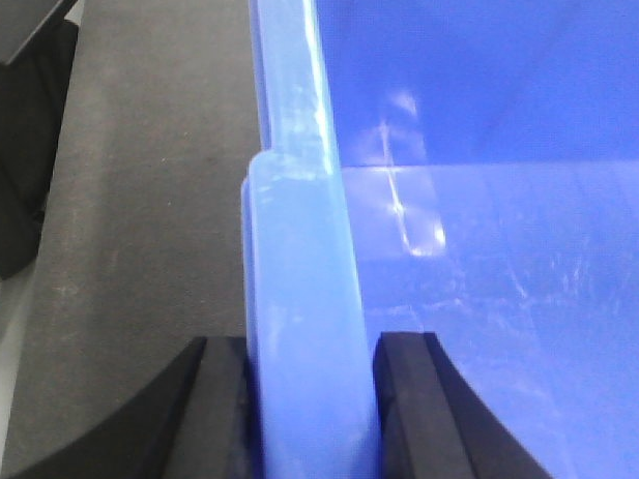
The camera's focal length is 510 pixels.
Input: How far off is the spot at x=183, y=19 from the spot at x=579, y=450 in centimeters?
Output: 57 centimetres
Input: How far does the camera sit from the spot at x=536, y=67 in centimeters?
Output: 25 centimetres
Input: How much distance separates the camera from the spot at x=141, y=9 in centimeters?
Output: 60 centimetres
Input: What is the depth separation between the spot at x=311, y=71 and the spot at x=579, y=450, the farther of the two in centimeters?
Output: 15 centimetres
Input: Give an estimate of the distance between the spot at x=582, y=71 and the spot at x=311, y=71. Measure in centimeters.
Output: 20 centimetres
Input: In the actual world, the spot at x=536, y=67 is how far from the spot at x=141, y=9 in centimeters?
Output: 50 centimetres
Input: When you look at this picture and think about how far things are from the camera, which would you say is nearer, the spot at x=183, y=19 or the spot at x=475, y=364?
Output: The spot at x=475, y=364
